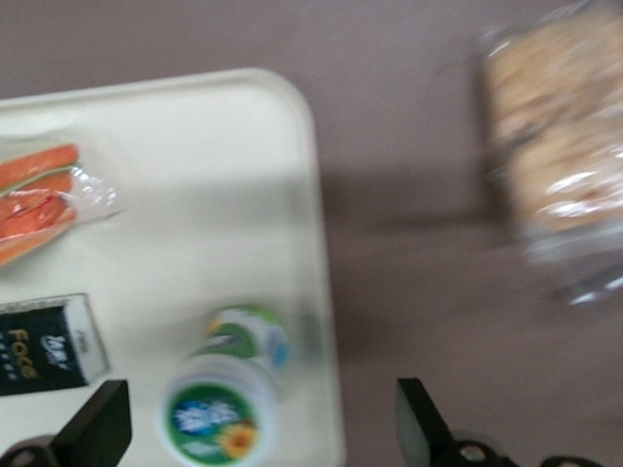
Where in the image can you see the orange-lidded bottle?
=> Not found.
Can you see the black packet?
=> Yes.
